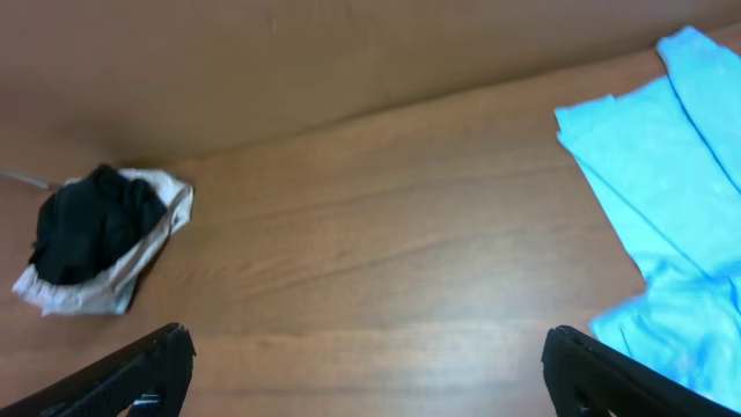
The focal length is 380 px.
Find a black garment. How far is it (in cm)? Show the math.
Location: (101, 213)
Endpoints: (62, 189), (116, 260)
Size in the image = √((116 - 62)² + (260 - 189)²) = 89 px
Real size ≈ 15.9 cm
Depth = focal length × real size / size in the image = 380 × 15.9 / 89 = 67.9 cm
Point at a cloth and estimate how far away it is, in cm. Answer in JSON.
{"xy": [652, 139], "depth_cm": 50.9}
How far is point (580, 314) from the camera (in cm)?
46.1
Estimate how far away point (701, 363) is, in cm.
39.7
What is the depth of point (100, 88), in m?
0.575
